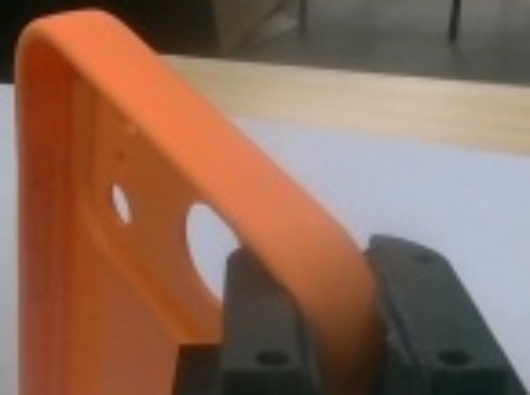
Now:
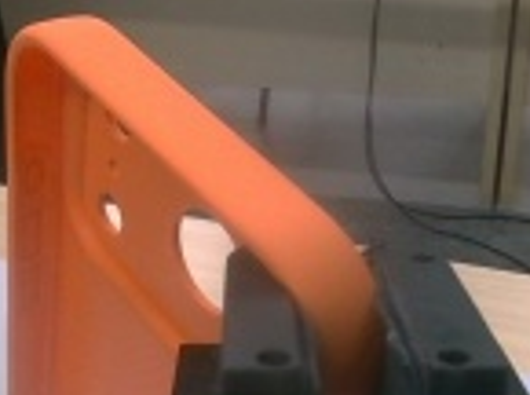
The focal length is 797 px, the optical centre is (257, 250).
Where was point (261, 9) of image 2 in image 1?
out of view
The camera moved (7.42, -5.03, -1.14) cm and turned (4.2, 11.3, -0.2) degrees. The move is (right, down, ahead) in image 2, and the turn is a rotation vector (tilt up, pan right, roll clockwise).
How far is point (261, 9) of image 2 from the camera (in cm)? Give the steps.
Match in image 1: out of view, so can't triangulate
Depth by eye ≈ 153.6 cm
